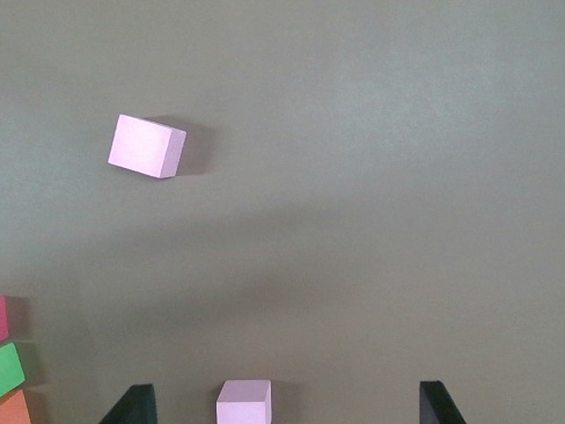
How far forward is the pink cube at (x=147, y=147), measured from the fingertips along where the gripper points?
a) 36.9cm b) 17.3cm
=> a
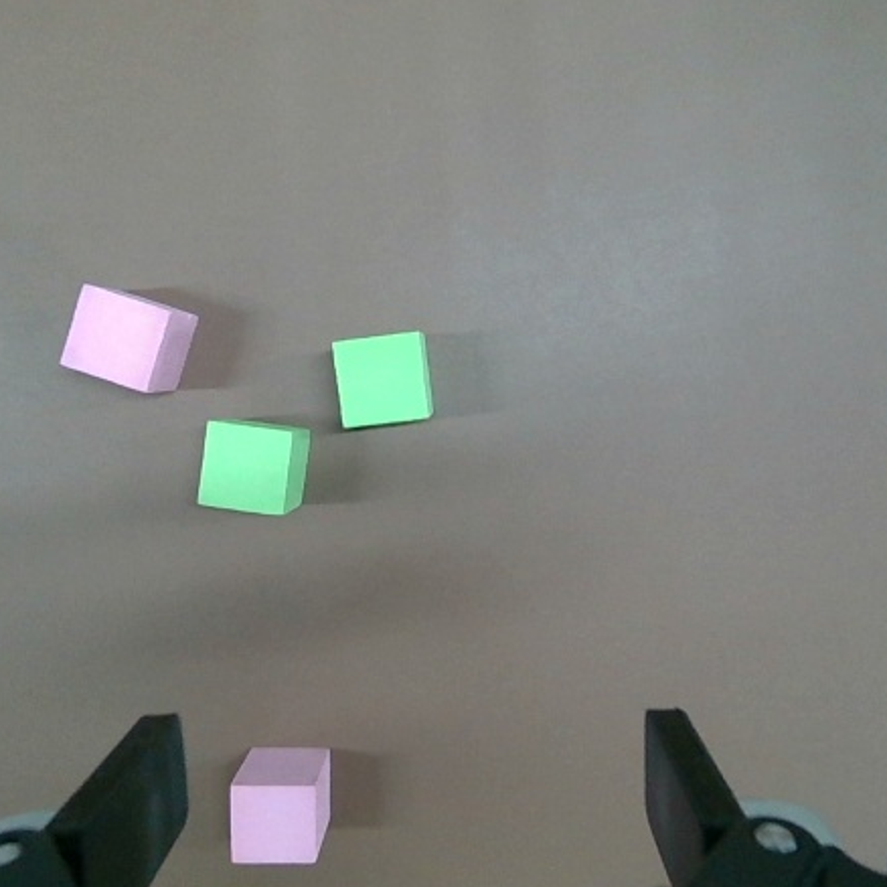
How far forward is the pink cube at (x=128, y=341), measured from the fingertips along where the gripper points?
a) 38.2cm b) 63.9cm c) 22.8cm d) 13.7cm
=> a
